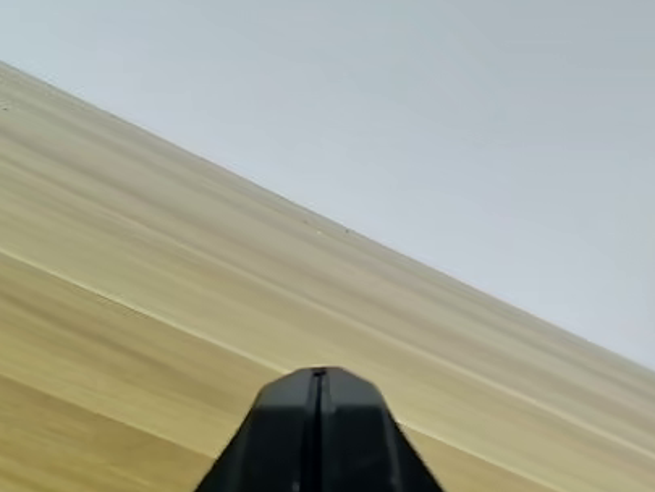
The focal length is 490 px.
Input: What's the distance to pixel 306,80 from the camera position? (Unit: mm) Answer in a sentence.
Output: From the lens, pixel 306,80 is about 497 millimeters away.
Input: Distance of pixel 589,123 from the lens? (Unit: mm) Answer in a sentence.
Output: Measured from the camera, pixel 589,123 is 505 millimeters away.
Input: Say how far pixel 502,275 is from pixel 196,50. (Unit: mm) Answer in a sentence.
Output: The 3D distance between pixel 502,275 and pixel 196,50 comes to 389 millimeters.
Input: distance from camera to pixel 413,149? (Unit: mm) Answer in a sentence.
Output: Pixel 413,149 appears at a camera distance of 515 millimeters.
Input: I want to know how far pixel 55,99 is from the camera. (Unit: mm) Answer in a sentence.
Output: Pixel 55,99 sits 506 millimeters from the camera.
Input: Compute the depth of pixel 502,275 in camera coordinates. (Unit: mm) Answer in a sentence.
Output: In camera coordinates, pixel 502,275 has a depth of 556 millimeters.
